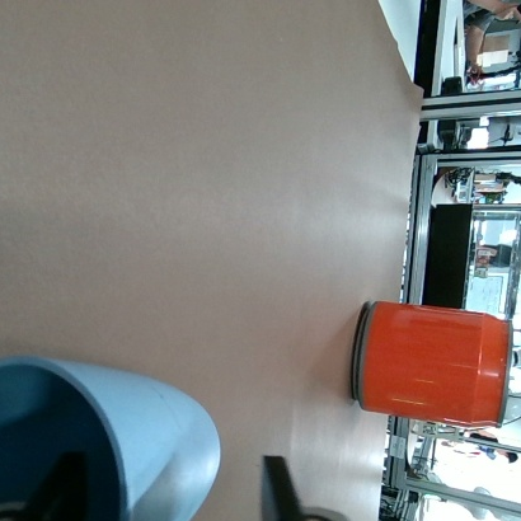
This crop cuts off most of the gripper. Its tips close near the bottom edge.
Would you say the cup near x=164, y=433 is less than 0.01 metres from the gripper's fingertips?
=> No.
